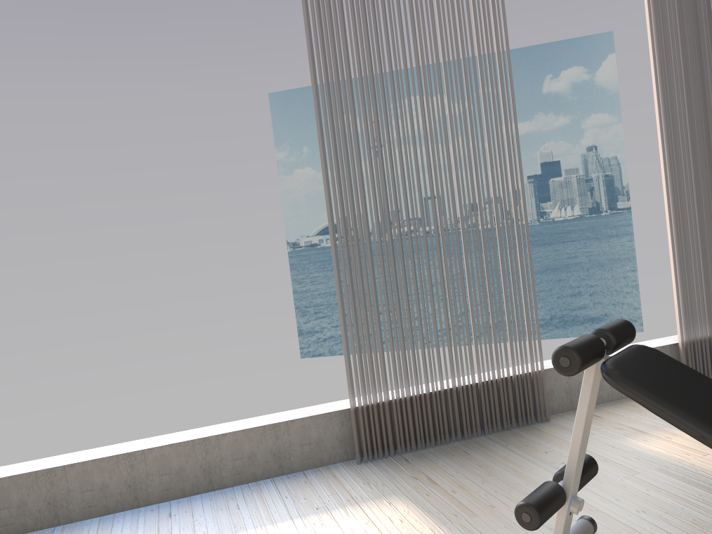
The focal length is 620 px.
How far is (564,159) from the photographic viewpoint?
30.9m

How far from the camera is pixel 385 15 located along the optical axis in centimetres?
312

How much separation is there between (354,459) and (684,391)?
1.86 m

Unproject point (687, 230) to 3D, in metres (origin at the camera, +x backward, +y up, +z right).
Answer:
(-3.65, 0.21, 1.94)

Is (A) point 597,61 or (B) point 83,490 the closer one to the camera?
(B) point 83,490

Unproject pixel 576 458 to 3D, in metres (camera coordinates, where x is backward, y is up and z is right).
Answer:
(-1.83, -0.56, 0.65)

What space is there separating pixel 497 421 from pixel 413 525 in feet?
3.58

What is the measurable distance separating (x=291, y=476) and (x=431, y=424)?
29.3 inches

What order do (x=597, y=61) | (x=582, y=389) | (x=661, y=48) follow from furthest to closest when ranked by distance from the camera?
(x=597, y=61)
(x=661, y=48)
(x=582, y=389)

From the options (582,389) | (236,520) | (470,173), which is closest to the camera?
(582,389)

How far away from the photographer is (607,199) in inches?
1204

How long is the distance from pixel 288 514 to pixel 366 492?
35cm

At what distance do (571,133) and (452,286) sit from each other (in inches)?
1186

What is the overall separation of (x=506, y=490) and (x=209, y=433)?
1.38 m

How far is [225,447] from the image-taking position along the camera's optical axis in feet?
9.67

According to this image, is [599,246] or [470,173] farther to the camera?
[599,246]

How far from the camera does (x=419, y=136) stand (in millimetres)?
3150

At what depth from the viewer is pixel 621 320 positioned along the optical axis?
75.5 inches

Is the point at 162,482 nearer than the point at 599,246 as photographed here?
Yes

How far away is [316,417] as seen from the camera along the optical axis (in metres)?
3.08

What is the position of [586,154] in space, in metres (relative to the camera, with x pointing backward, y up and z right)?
(-30.69, 5.52, 11.37)

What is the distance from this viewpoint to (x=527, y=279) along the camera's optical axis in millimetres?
3336

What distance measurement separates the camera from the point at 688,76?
365 centimetres
